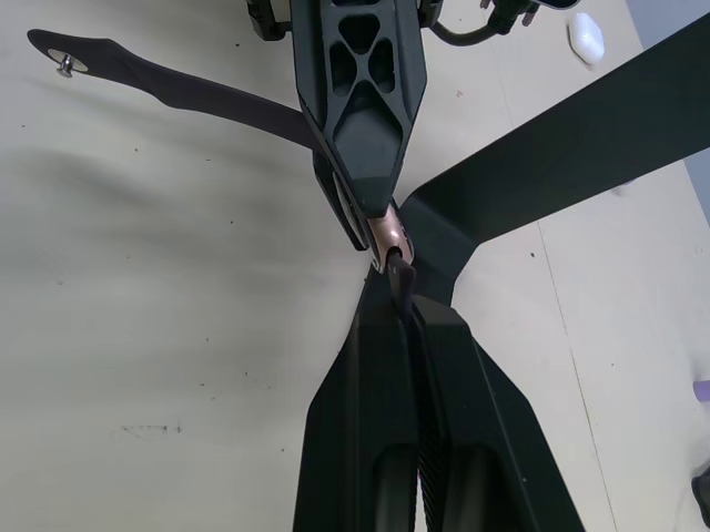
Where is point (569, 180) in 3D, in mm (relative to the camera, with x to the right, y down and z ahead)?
(104, -40, 207)

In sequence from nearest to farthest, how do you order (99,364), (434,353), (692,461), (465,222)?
(434,353) → (99,364) → (465,222) → (692,461)

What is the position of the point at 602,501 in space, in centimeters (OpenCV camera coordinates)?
(16.9, 16.0, 29.2)

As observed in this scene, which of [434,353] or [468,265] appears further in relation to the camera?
[468,265]

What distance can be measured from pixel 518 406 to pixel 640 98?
153 millimetres

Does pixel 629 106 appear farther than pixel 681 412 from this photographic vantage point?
No

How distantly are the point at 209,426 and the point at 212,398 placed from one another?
1.1 cm

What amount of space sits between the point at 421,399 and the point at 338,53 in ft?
0.238

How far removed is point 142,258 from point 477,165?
162mm

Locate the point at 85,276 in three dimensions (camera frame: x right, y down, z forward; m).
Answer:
(-0.102, 0.005, 0.166)

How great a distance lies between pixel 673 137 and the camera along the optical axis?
16.9cm

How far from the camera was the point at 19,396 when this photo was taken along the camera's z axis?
0.146 m

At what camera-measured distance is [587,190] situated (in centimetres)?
20.8

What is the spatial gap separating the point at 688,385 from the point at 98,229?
50.7 centimetres

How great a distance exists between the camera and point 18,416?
5.67 inches

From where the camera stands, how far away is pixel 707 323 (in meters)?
0.489

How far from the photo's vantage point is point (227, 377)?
18.2cm

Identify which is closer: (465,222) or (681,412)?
(465,222)

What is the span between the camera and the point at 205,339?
0.598ft

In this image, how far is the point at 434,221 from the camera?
26.4 centimetres

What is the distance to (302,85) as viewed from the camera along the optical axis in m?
0.096

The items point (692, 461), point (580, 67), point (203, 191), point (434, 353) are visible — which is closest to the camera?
point (434, 353)

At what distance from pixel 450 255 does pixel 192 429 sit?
17.5 cm
